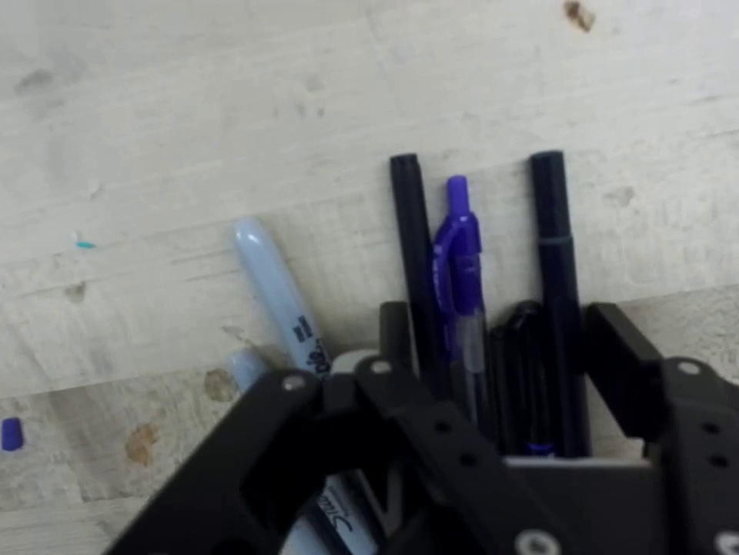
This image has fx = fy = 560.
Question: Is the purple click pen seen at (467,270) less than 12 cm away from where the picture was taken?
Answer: No.

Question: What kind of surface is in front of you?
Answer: It's a pale, whitish wood-look surface with some brown knots and worn patches.

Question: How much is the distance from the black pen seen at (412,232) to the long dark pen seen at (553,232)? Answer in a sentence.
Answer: Measured point to point, the black pen seen at (412,232) and the long dark pen seen at (553,232) are 3.9 cm apart.

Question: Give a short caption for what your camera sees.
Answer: Pens and markers beneath a black gripper

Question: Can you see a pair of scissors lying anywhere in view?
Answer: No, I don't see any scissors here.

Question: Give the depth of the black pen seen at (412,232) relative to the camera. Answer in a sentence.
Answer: The distance between the lens and the black pen seen at (412,232) is 16.0 cm.

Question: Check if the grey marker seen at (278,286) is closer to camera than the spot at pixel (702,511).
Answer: No.

